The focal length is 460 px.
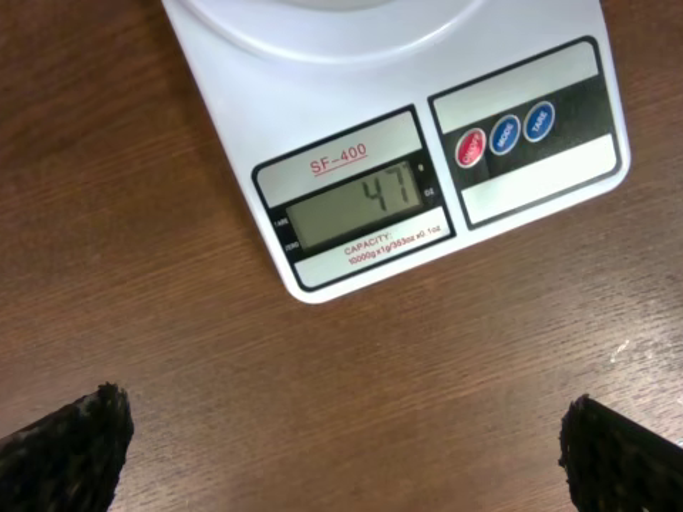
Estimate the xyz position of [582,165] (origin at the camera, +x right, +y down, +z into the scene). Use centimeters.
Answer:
(9.9, -3.7, 18.5)

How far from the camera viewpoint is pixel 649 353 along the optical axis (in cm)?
21.4

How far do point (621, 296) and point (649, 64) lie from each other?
103 millimetres

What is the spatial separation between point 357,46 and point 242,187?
68 millimetres

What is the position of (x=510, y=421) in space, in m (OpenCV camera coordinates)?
(0.081, 0.080, 0.219)

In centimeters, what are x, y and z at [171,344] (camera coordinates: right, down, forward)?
(-7.8, 4.1, 21.4)

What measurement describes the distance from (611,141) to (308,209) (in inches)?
4.95

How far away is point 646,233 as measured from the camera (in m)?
0.206

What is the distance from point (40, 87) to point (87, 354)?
0.390 feet

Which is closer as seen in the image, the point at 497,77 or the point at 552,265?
the point at 497,77

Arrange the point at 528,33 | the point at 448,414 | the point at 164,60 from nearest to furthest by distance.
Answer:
the point at 528,33, the point at 164,60, the point at 448,414

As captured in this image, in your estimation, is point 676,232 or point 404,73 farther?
point 676,232

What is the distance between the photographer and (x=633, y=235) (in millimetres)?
206

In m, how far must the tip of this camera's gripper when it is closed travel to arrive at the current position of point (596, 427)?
0.048

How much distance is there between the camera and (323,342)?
0.701 ft

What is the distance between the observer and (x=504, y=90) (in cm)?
17.6

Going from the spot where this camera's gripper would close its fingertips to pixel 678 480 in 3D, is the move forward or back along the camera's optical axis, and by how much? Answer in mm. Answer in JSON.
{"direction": "back", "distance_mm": 30}

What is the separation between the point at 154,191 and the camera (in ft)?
0.670

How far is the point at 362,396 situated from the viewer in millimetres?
217

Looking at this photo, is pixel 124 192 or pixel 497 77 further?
pixel 124 192

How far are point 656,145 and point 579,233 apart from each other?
51mm

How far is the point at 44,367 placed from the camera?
0.216 metres

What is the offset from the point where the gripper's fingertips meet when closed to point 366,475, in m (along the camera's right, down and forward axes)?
(0.010, 0.073, 0.128)

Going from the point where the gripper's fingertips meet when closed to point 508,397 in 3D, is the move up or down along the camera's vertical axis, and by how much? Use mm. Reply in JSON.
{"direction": "down", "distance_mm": 34}

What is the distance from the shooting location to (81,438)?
0.085 m

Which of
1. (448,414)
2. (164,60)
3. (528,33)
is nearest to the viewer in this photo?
(528,33)

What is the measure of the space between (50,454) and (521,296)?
0.188m
